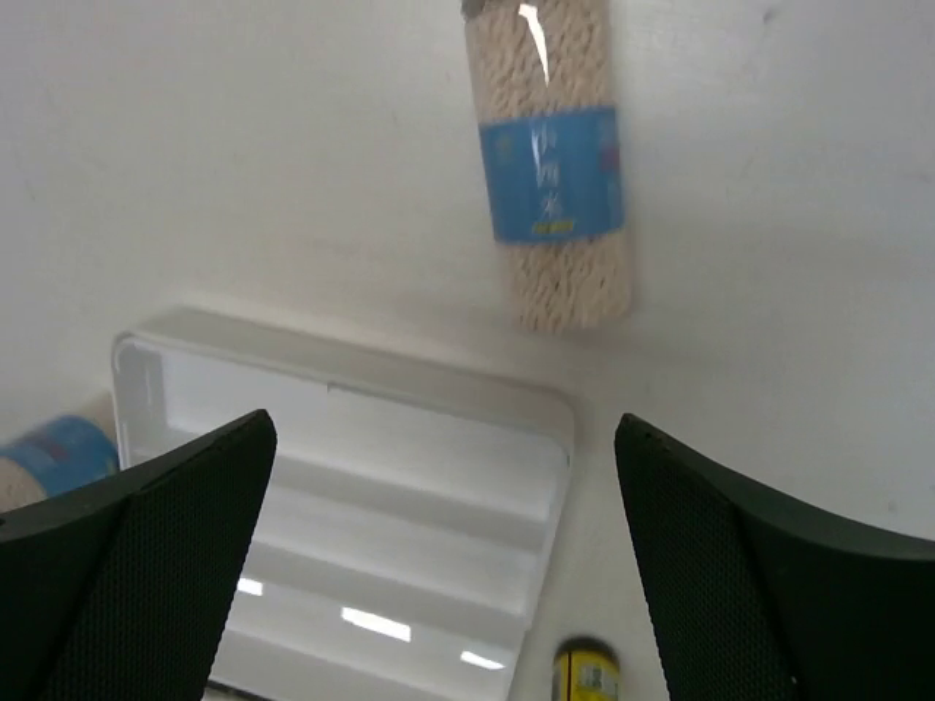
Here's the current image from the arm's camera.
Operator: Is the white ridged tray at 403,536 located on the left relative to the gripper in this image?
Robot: Yes.
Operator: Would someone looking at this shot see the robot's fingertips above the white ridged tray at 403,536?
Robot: Yes.
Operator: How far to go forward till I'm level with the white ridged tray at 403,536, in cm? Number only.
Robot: 6.7
